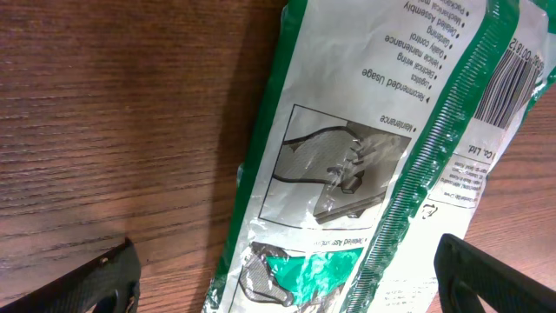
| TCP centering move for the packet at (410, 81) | 0.05 m right / 0.05 m up |
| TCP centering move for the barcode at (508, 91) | 0.09 m right / 0.05 m up |
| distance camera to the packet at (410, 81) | 0.09 m |
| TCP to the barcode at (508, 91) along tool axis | 0.04 m |
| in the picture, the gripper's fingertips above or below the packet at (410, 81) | below |
